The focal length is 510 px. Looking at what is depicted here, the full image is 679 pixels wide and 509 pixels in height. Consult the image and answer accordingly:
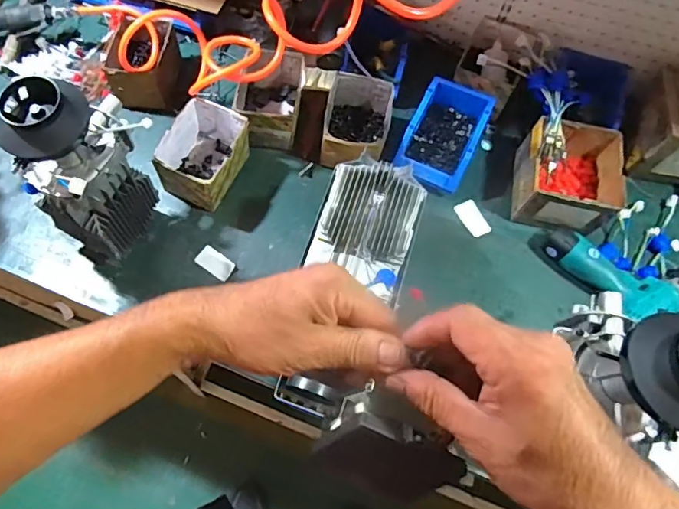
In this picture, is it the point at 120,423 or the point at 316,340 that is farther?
the point at 120,423

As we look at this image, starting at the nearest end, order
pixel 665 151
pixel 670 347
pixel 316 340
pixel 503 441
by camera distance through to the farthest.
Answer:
pixel 503 441 → pixel 316 340 → pixel 670 347 → pixel 665 151

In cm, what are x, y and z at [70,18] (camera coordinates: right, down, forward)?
(-55.7, -48.7, 98.0)

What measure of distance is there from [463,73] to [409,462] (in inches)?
29.89

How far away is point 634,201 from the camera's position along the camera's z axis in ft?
3.160

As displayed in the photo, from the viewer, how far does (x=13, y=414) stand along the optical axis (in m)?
0.281

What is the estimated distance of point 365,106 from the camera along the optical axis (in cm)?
94.4

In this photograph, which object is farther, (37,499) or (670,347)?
(37,499)

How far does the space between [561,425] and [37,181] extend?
2.114 ft

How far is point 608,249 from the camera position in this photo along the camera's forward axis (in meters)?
0.898

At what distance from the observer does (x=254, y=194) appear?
0.895m

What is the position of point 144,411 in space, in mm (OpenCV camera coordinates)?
(-541, 430, 1381)

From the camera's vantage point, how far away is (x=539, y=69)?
889mm

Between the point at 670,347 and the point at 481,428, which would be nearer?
the point at 481,428

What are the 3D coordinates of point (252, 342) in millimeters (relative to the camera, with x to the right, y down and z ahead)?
(-54, 53, 310)

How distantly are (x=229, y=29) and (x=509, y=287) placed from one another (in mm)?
707

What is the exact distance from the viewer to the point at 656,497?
27.4 centimetres

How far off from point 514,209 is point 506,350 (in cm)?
67.7

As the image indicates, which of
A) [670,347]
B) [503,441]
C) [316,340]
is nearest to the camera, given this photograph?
[503,441]

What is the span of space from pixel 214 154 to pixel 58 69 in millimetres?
372

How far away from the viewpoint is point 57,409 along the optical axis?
295mm

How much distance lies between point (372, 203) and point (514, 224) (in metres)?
0.335

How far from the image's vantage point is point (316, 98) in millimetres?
941
